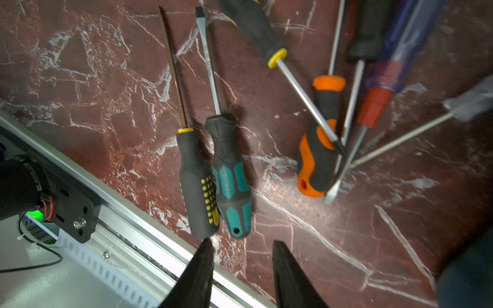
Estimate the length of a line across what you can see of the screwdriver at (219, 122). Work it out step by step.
Actual span ~ 2.4 cm
Endpoints: (205, 124), (236, 120)
Span in the image = sqrt((236 - 205)**2 + (124 - 120)**2) = 31 px
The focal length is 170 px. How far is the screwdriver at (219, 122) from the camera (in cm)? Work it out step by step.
Depth = focal length * actual span / span in the image = 170 * 2.4 / 31 = 13.2 cm
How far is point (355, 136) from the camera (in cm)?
12.4
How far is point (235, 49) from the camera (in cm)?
14.0
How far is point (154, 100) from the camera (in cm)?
16.8
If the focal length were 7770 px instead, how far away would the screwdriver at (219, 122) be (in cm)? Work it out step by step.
Depth = focal length * actual span / span in the image = 7770 * 2.4 / 31 = 601.5 cm
